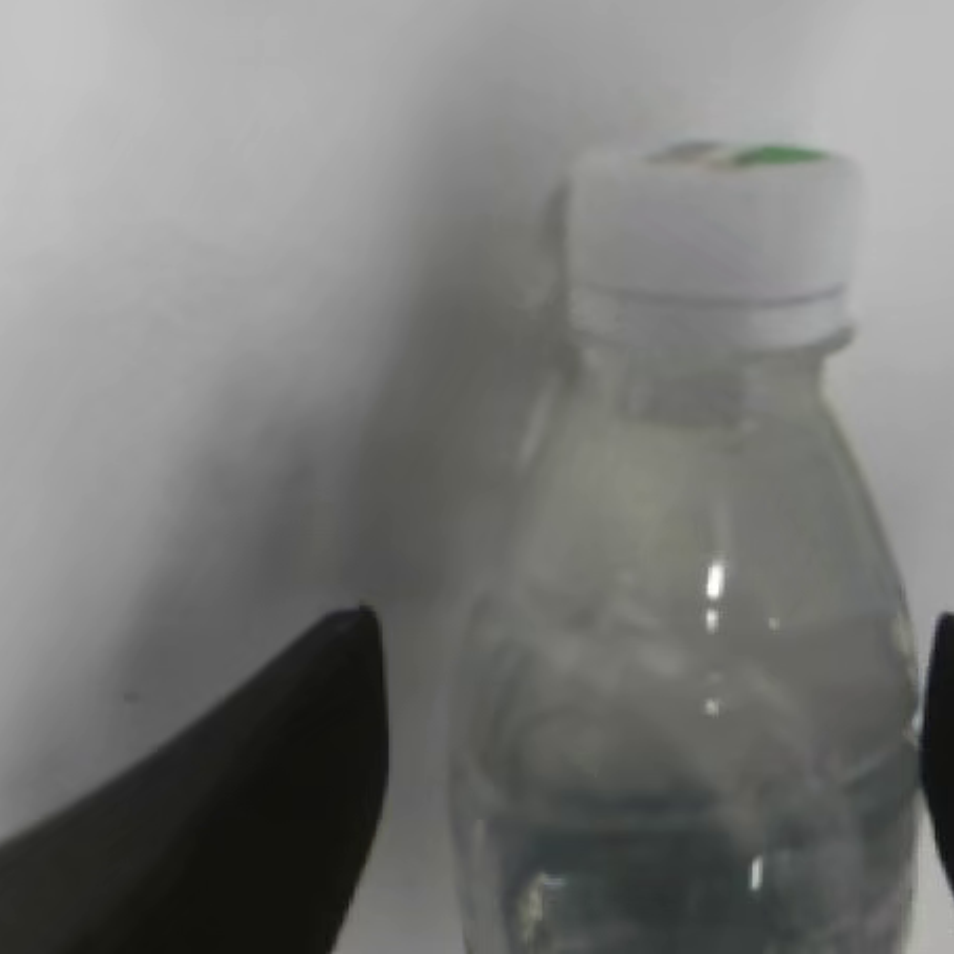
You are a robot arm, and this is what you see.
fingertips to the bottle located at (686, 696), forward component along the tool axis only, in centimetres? Roughly 2.6 centimetres.
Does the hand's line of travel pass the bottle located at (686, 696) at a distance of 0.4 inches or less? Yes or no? No
